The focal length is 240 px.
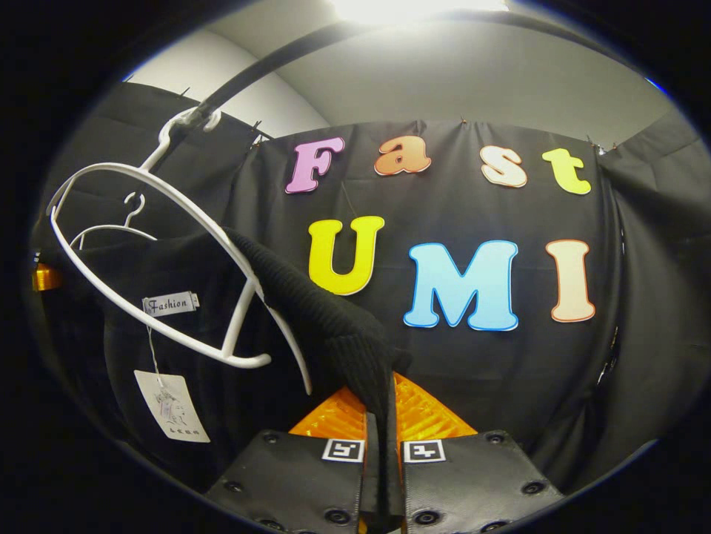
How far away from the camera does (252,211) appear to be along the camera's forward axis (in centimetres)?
98.5

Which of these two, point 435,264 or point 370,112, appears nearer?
point 435,264

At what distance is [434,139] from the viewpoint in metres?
0.828

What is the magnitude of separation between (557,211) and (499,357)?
582 millimetres

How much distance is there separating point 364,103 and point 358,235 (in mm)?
2047

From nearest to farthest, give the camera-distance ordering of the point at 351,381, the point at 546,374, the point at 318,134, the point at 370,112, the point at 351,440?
the point at 351,440 < the point at 351,381 < the point at 546,374 < the point at 318,134 < the point at 370,112

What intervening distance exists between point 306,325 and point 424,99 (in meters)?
2.520

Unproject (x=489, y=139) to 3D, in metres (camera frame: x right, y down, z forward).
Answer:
(0.539, -0.618, 0.739)

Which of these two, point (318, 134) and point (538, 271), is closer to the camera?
point (538, 271)

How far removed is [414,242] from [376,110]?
214.6 centimetres

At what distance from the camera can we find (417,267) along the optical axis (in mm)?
711

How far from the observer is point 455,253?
2.221 feet

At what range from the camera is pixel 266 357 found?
0.161 meters

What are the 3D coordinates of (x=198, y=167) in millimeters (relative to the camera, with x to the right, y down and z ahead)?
(-780, -542, 861)

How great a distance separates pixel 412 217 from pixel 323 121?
228.9 cm

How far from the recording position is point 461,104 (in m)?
1.604

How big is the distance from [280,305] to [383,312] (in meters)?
0.611

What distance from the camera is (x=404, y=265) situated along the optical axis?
2.393 ft

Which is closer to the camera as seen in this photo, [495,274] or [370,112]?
[495,274]

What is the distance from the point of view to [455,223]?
0.700 metres

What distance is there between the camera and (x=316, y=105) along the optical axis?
1.944 m

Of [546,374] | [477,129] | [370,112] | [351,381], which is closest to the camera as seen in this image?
[351,381]

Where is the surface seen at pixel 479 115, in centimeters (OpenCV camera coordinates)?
(118.2, -178.1, 168.3)
